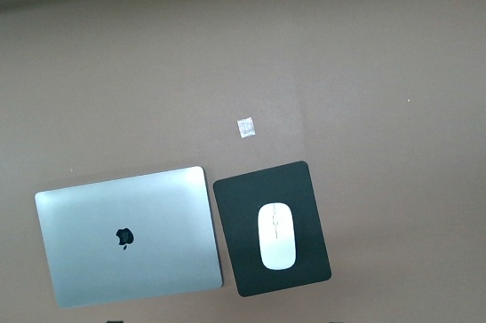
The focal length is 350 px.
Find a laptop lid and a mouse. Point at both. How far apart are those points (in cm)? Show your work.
Laptop lid: at (124, 239), depth ≈ 59.3 cm
Mouse: at (276, 234), depth ≈ 57.0 cm
Offset across the image ≈ 26.0 cm
Depth offset = 59.3 − 57.0 = 2.3 cm
Distance = √(offset across the image² + depth offset²) = √(26.0² + 2.3²) = 26.1 cm
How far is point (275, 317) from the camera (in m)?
0.597
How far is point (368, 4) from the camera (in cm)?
54.1
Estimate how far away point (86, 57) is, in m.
0.579
